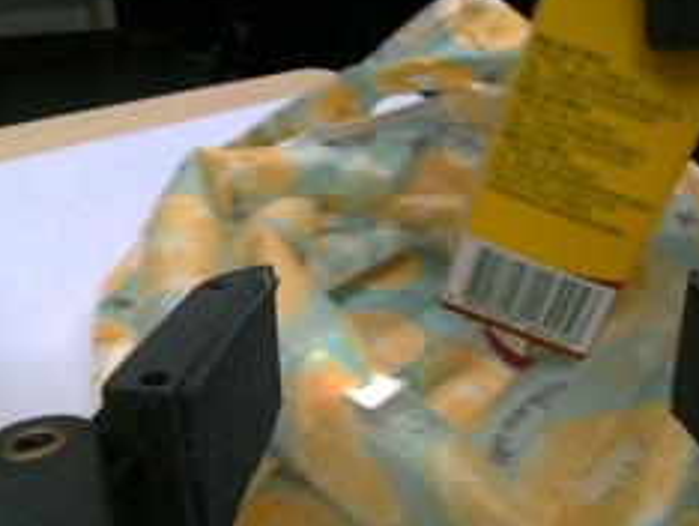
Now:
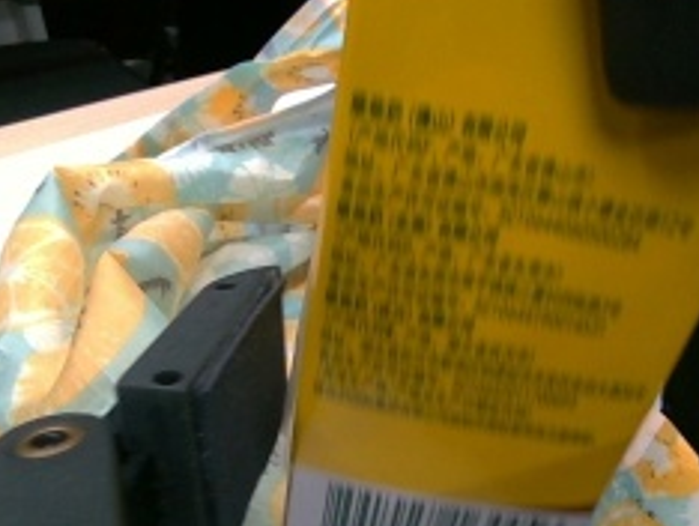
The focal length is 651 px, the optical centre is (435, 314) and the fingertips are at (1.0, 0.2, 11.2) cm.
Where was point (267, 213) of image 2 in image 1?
[361, 208]
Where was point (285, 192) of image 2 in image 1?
[381, 189]
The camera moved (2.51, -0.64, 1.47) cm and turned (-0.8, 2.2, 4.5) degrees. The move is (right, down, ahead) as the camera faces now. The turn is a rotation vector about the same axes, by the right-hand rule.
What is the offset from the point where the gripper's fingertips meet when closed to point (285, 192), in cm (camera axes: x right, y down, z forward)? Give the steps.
Same point in image 1: (381, 189)
Lens distortion: small
Without the rotation = (381, 189) rotated by (0.8, -2.2, -4.5) degrees = (345, 185)
Parallax in x = 345 - 285 = 60 px
Pixels from centre = 345 - 435 = -90 px
Depth = (focal length * move right - pixels from centre * move ahead) / parallax = (651 * 2.51 - (-90) * 1.47) / 60 = (1634.01 - (-132.3)) / 60 = 1766.31 / 60 = 29.4 cm
Right of the camera = (x - centre x) * depth / focal length = (285 - 435) * 29.4 / 651 = -6.8 cm
Down from the camera = (y - centre y) * depth / focal length = (192 - 314) * 29.4 / 651 = -5.5 cm
Offset = (right, down, depth) - fingertips = (-6.8, -5.5, 29.4) - (1.0, 0.2, 11.2) = (-7.8, -5.7, 18.2) cm
Between the fingers? no
